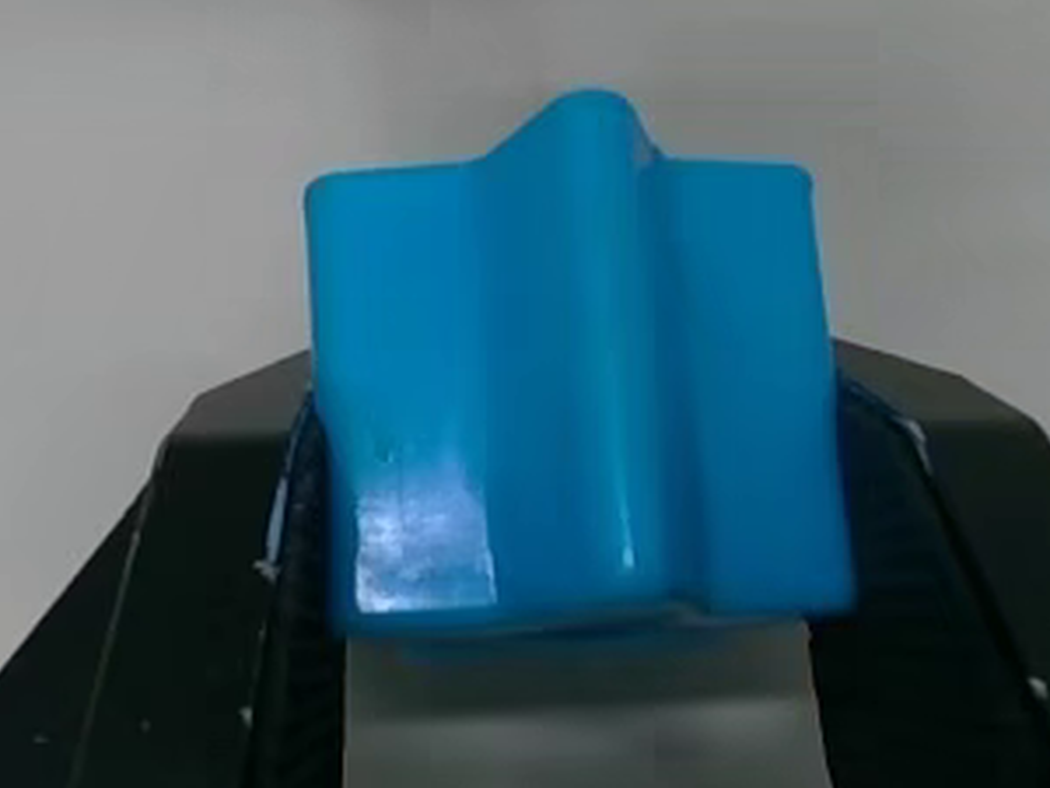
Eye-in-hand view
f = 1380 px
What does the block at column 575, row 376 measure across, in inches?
1.2 in.

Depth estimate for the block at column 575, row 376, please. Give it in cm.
7.4 cm.

